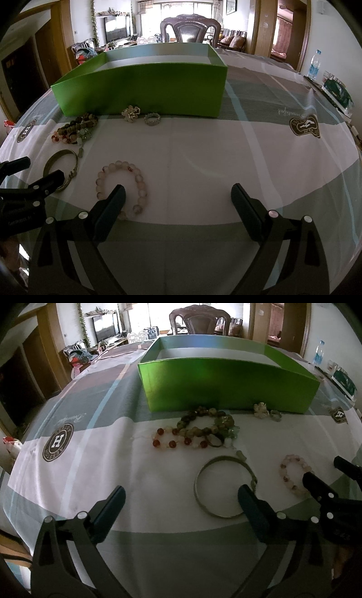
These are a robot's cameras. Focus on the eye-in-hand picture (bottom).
Point (91, 410) vs the open green box at (226, 387): is the first one nearer the camera? Return a boolean. false
Camera-to-point (223, 545) range? The depth is 8.4 centimeters.
Tell me the distance between the camera and point (291, 465). It's about 12.0 centimeters away.
Kindly provide the distance between point (146, 561) and the open green box at (226, 387). It's about 19.0 centimeters.
Quick one: depth of point (183, 466)? Point (183, 466) sits about 13.0 centimeters away.
So how far away from us is point (146, 561) in this picture? 7.8 centimeters.
Depth to point (81, 388), please. Roughly 27.3 centimeters.
